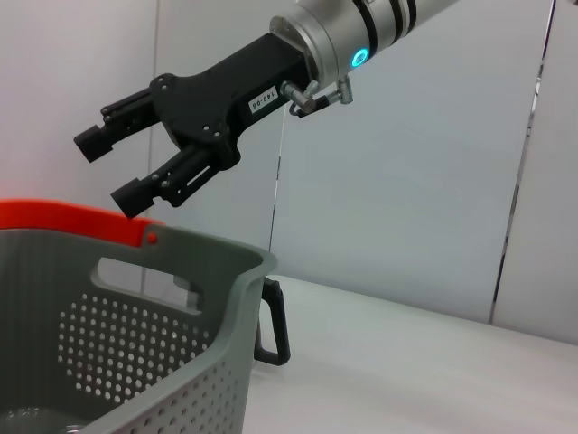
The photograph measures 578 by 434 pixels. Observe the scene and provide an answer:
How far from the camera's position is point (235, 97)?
0.390 meters

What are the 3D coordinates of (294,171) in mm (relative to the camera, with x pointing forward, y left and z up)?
(977, -21, 88)

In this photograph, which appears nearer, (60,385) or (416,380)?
(60,385)

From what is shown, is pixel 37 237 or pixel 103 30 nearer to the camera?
pixel 37 237

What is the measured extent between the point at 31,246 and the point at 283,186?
1.889 feet

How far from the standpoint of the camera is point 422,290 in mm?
915

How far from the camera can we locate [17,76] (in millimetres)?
459

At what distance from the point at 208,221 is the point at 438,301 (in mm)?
423

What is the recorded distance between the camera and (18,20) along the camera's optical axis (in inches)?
17.72

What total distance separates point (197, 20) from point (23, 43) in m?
0.274

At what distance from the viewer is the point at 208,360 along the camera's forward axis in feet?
0.960

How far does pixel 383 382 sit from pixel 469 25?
1.803 ft

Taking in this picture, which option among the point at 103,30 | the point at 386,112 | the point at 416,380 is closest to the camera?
the point at 103,30

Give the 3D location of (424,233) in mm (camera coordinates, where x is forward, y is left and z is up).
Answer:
(902, -231, -21)

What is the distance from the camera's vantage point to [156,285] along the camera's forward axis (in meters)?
0.647

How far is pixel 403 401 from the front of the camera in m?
0.593

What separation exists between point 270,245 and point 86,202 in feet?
1.638

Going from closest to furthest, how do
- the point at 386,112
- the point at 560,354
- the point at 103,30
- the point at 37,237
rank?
the point at 37,237 < the point at 103,30 < the point at 560,354 < the point at 386,112

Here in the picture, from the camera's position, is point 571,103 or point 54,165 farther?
point 571,103

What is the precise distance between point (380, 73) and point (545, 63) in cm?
24.0

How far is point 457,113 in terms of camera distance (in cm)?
86.0

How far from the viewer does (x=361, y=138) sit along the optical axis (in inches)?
36.35

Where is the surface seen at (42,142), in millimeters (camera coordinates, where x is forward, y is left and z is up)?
(492, 213, 70)
